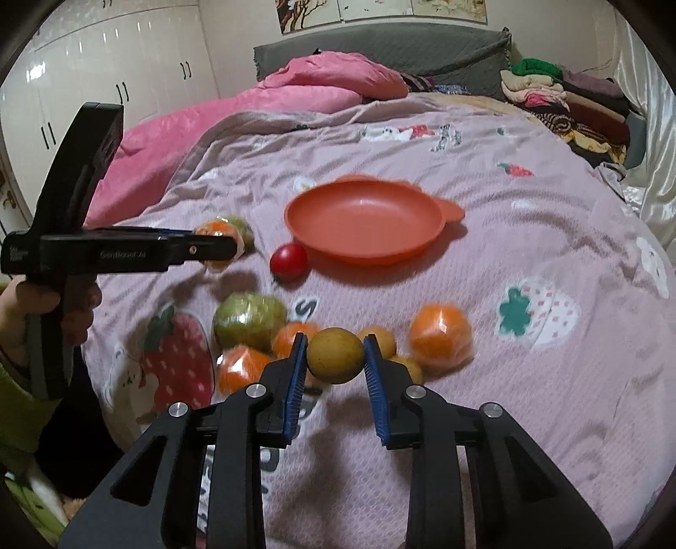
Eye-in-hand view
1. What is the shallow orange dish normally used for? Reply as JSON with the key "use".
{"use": "holding or serving food"}
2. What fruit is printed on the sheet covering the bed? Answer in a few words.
Strawberries
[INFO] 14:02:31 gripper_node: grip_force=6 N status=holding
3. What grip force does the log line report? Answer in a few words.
6 N
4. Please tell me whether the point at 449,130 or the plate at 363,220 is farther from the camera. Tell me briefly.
I'd go with the point at 449,130.
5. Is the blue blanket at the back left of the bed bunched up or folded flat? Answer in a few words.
Bunched up, but it's pink, not blue
